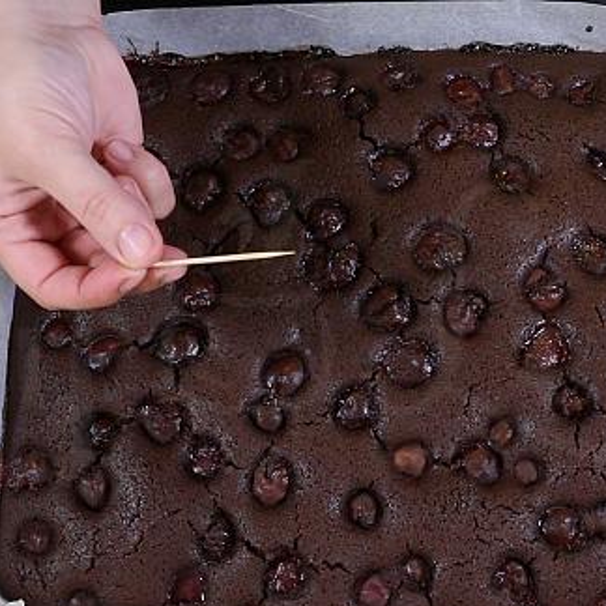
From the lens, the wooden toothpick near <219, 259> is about 0.656 m away.
